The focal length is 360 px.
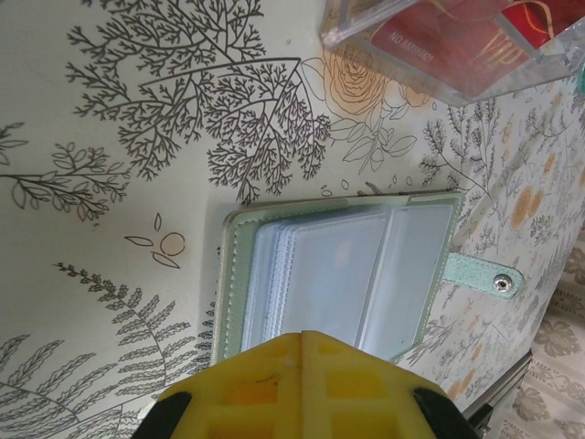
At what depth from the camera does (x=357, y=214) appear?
0.456 feet

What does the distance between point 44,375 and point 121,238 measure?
0.131 ft

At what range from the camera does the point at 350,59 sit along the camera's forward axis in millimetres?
124

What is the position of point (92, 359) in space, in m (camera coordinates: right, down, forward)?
(-0.056, 0.039, 0.097)

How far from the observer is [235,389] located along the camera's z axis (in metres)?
0.072

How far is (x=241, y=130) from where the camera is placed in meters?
0.105

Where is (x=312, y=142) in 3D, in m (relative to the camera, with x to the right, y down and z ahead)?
(0.006, -0.027, 0.125)

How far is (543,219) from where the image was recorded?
0.380 metres

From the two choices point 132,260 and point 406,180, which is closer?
point 132,260

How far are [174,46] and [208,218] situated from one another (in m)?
0.047

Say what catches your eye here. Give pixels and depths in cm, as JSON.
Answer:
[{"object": "open sage-green folding card holder", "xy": [338, 275], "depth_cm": 14.0}]

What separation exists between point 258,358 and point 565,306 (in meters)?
0.738

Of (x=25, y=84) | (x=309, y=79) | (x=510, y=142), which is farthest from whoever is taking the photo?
(x=510, y=142)

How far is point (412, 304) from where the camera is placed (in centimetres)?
20.7

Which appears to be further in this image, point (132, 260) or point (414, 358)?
point (414, 358)

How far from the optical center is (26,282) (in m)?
0.081

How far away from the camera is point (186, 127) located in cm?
9.4

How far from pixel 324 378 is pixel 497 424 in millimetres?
746
